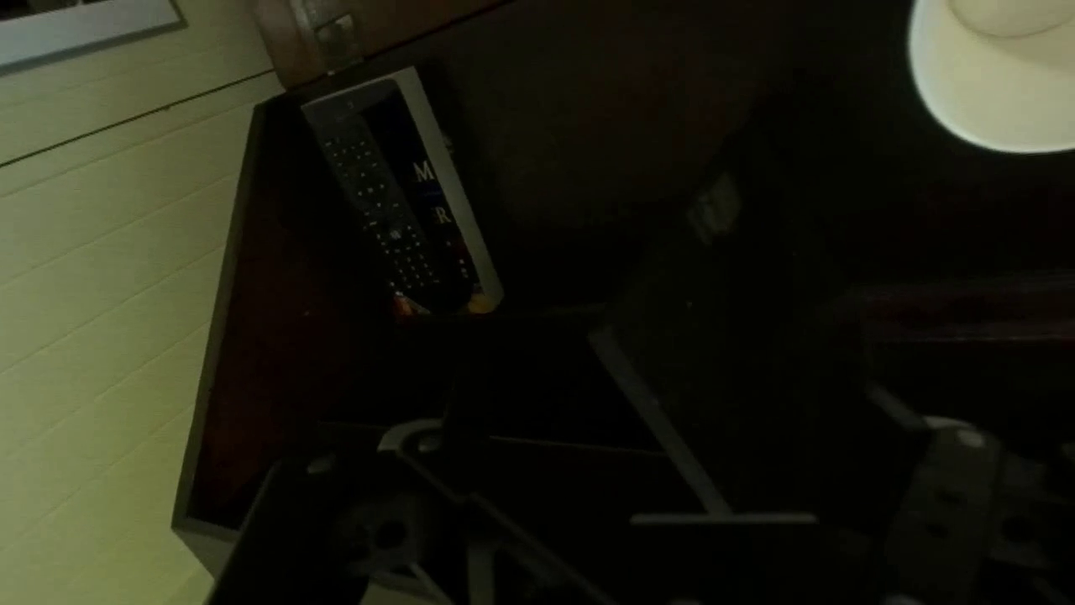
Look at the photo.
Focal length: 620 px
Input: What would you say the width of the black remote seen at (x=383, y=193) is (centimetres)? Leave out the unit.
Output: 8.4
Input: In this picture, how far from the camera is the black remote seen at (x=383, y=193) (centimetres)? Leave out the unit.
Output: 45.3
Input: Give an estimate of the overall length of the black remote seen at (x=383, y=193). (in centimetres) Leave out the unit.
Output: 18.5
